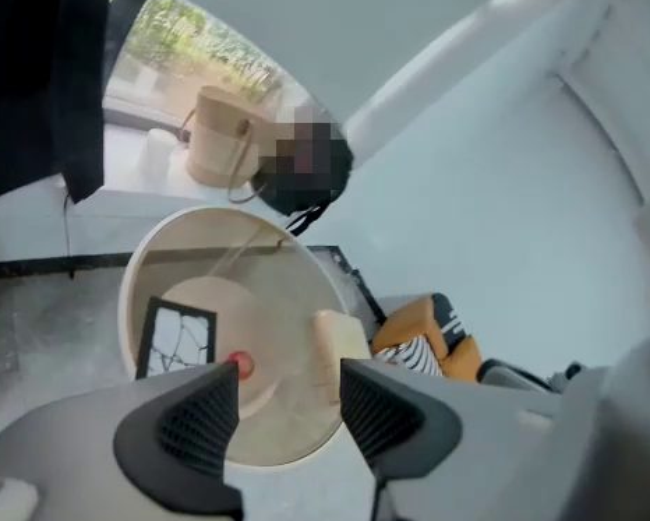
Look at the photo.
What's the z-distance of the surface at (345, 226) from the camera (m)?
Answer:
The camera is 1.776m from the surface at (345, 226).
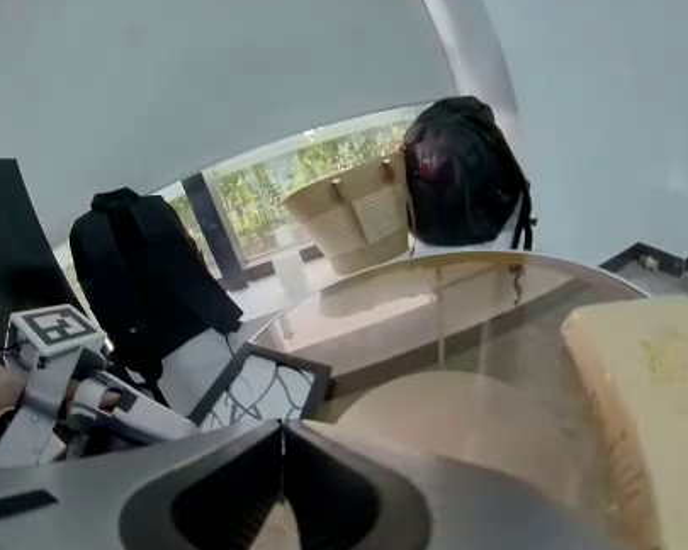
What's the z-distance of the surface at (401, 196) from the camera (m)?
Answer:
The camera is 0.666m from the surface at (401, 196).
